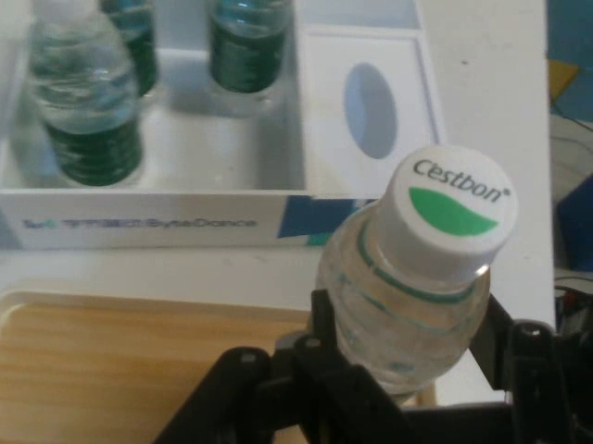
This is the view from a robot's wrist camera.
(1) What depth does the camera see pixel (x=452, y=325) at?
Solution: 150 mm
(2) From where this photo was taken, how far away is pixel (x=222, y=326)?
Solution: 392 mm
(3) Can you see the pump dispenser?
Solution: no
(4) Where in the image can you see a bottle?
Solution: (x=403, y=309)
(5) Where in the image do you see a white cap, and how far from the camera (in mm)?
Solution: (x=450, y=210), 129 mm
